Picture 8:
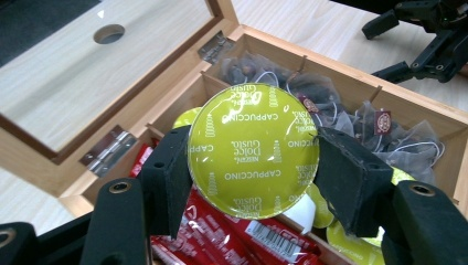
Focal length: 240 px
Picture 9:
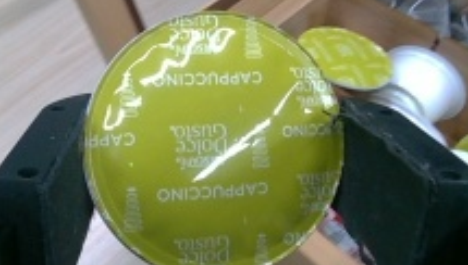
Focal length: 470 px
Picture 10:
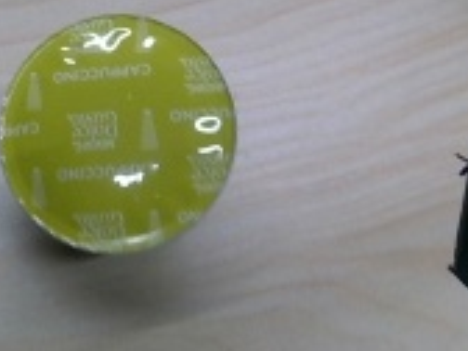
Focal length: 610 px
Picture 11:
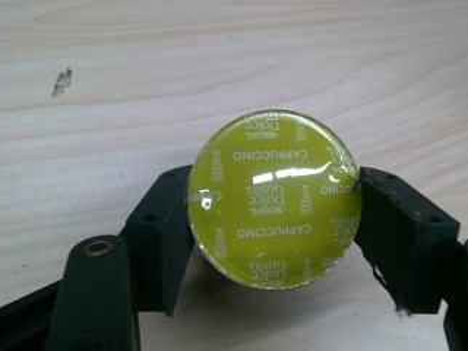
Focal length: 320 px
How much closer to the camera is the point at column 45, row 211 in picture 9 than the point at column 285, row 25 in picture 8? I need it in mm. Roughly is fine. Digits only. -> 305
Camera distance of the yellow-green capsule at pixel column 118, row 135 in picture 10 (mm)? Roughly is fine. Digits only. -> 119
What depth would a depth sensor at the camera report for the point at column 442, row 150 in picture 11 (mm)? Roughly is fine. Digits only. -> 158
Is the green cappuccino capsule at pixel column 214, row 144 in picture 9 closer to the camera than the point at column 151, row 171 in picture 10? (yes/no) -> Yes.
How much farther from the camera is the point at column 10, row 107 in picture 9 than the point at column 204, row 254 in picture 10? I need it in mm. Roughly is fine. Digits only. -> 166
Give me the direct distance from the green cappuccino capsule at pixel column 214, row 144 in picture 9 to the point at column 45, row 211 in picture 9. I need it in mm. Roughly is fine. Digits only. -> 30
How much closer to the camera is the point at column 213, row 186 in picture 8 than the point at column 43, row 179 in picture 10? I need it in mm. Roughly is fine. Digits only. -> 37
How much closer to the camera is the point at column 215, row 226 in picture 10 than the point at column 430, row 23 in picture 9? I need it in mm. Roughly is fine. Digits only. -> 130
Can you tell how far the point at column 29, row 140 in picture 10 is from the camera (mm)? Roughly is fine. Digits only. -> 118
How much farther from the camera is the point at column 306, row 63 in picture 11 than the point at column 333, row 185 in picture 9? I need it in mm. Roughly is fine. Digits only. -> 79
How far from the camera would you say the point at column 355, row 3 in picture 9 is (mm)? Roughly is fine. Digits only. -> 297
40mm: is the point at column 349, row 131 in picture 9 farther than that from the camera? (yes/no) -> Yes.
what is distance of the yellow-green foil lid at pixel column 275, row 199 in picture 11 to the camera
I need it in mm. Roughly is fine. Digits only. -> 81
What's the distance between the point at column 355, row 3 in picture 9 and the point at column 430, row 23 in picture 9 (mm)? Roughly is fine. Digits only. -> 45
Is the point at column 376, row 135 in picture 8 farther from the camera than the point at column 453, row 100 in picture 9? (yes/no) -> No.
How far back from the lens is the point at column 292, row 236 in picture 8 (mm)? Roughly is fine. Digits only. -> 150
